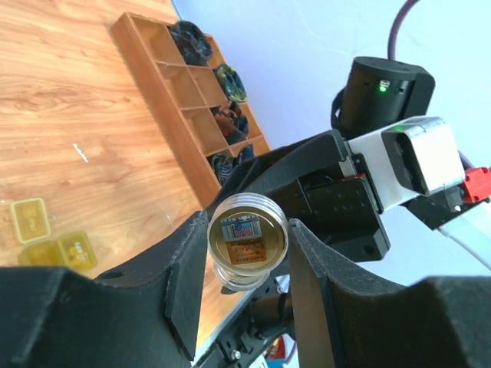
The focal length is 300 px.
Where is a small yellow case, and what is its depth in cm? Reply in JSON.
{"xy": [29, 215], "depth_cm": 27.3}
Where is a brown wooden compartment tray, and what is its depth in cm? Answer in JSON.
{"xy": [179, 91], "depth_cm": 55.9}
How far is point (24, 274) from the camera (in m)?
0.04
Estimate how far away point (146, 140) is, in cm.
46.5
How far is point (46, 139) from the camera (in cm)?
33.8
